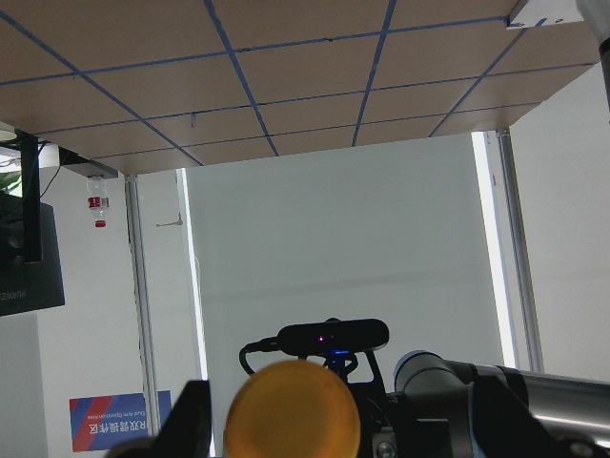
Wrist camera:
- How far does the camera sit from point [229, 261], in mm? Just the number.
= 2598
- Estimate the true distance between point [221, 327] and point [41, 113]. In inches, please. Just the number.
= 75.9
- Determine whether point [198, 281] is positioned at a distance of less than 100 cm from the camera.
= Nope.
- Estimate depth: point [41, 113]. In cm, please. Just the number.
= 82.5
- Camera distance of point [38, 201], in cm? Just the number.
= 115.1
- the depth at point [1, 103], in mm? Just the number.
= 759
